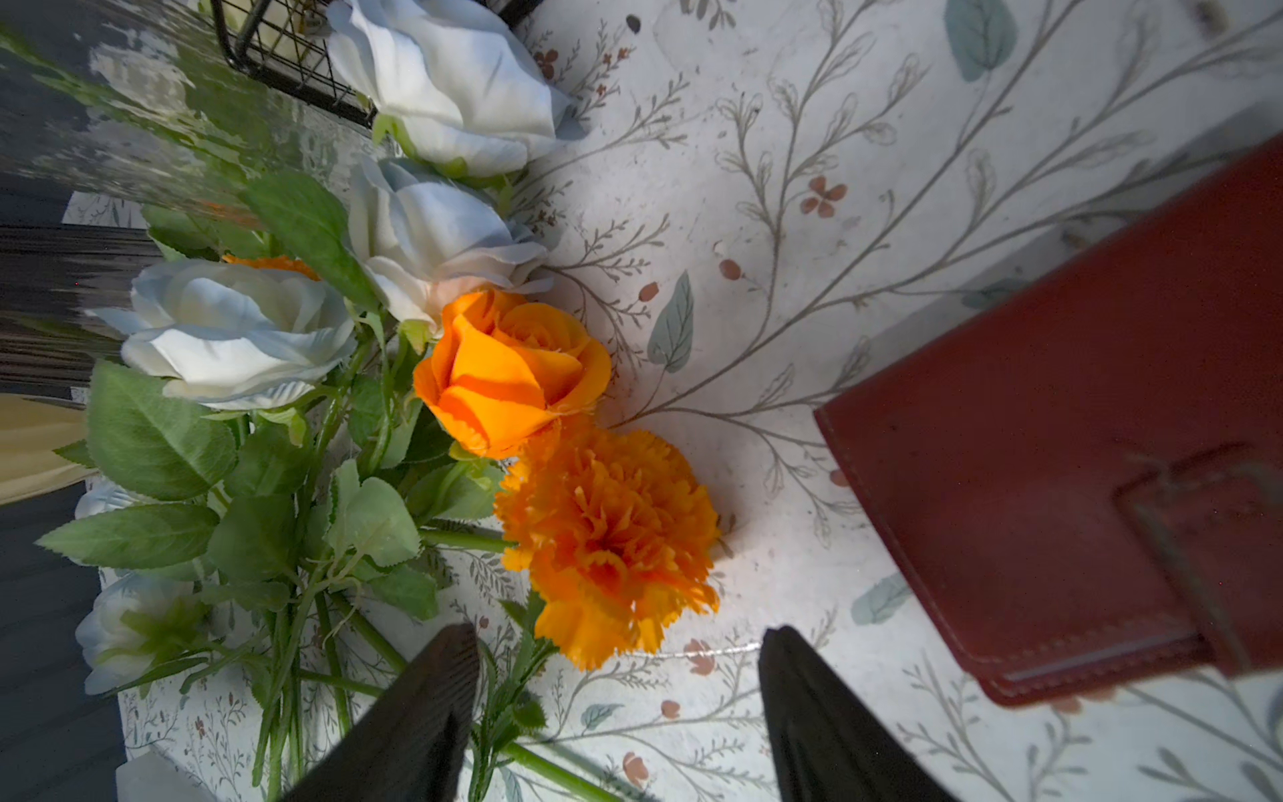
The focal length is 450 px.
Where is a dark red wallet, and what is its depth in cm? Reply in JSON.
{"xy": [1076, 451], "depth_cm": 9.4}
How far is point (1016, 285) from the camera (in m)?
0.116
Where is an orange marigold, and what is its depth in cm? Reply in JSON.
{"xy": [610, 535], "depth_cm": 12.9}
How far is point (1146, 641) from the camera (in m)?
0.090
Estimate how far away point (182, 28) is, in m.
0.167
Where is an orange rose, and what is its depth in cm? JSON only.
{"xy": [511, 367], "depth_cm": 13.9}
